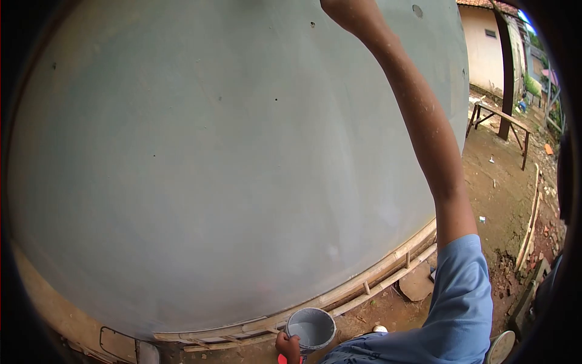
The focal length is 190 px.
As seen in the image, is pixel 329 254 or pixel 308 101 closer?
pixel 308 101

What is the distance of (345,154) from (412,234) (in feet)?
3.514

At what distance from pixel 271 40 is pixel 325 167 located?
36.7 centimetres

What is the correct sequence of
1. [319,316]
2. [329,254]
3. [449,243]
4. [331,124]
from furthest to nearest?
[329,254] > [319,316] > [331,124] > [449,243]

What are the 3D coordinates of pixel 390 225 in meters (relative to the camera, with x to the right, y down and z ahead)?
(0.539, 0.257, 0.875)

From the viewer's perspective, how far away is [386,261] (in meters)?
1.046

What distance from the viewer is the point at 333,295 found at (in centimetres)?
100.7

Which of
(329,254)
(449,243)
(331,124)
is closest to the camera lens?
(449,243)

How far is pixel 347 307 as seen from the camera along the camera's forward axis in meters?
1.199

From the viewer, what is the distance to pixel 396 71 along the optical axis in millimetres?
180

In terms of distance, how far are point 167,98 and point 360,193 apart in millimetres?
657

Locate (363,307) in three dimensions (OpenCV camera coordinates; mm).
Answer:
(638, 1120, 1223)

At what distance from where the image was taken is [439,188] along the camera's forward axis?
215mm

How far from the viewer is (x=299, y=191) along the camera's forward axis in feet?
1.768

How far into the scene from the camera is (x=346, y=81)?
41.0 centimetres

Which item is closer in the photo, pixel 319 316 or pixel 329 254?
pixel 319 316

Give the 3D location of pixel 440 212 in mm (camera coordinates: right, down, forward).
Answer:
(224, 53, 206)

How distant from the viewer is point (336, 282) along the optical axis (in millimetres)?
1046

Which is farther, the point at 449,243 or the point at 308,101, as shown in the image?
the point at 308,101

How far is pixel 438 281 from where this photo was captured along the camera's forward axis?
0.168m

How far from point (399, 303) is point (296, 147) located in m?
1.598

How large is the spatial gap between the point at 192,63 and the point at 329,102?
32.6cm

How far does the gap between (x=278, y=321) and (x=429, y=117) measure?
1.326m
